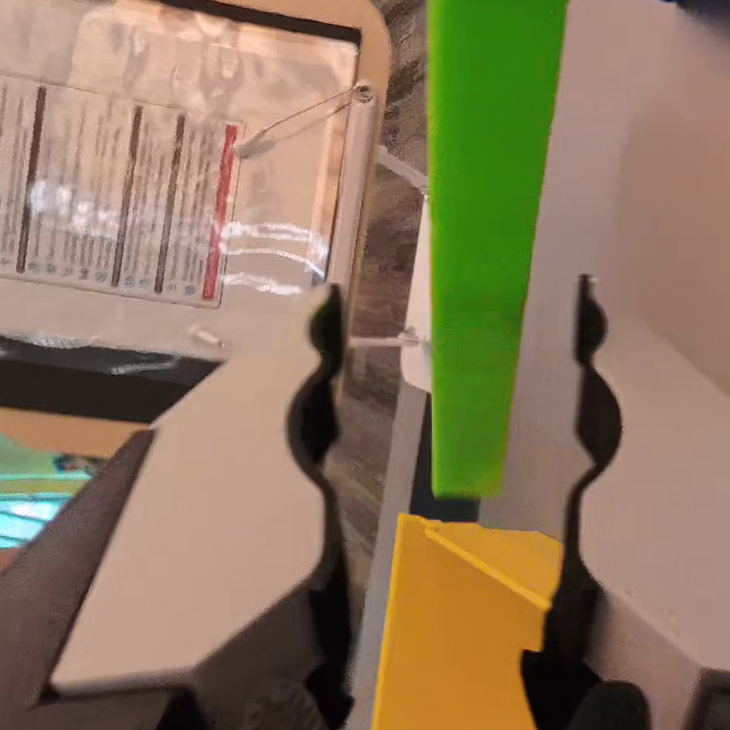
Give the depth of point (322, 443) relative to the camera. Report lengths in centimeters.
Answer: 11.0 cm
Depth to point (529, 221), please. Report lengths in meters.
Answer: 0.112 m
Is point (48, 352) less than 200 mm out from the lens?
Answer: no
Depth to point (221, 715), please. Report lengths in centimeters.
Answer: 7.0 cm
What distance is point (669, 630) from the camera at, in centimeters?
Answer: 6.3 cm
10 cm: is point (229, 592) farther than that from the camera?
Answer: no
